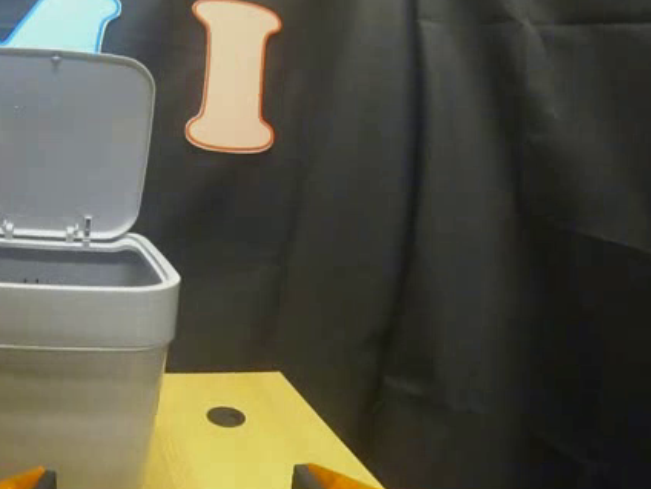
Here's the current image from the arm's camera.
The distance between the lens and point (11, 332) is 0.236 meters.
Measured from the camera, point (581, 226) is 0.746 meters away.
By my estimate, point (48, 171) is 0.385 meters from the camera.
Depth-wise, of point (456, 411) and point (231, 77), the nearer is point (231, 77).
The camera is separated from point (324, 45) by 0.791 meters.
The camera is separated from point (140, 149) by 0.427 meters.
